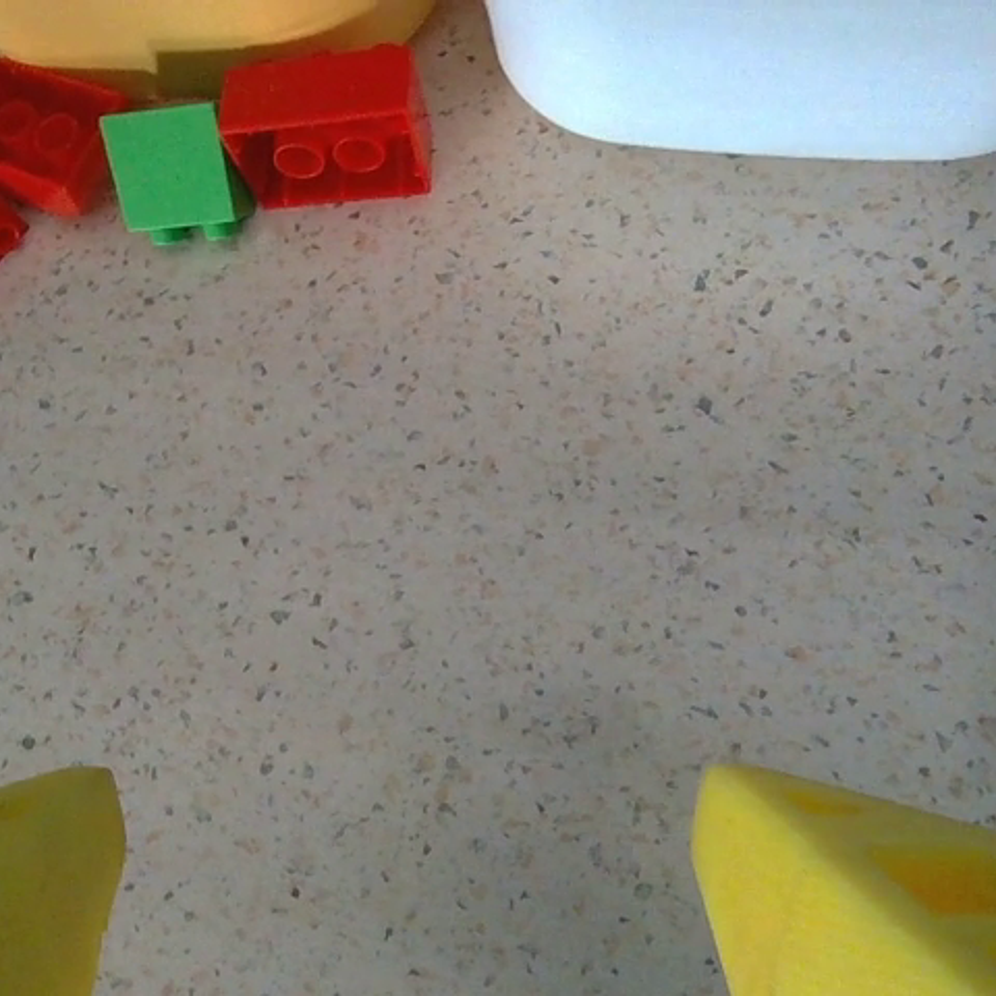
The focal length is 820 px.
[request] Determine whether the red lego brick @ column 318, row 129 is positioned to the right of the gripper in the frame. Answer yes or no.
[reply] No.
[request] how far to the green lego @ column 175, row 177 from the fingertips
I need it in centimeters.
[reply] About 17.5 centimeters.
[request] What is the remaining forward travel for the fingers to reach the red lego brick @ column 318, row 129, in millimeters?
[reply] About 153 millimeters.
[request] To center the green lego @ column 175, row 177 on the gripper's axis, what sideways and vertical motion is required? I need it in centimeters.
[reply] 5.8 centimeters left, 5.6 centimeters up.
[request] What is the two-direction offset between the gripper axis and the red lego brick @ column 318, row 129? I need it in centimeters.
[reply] 2.1 centimeters left, 6.7 centimeters up.
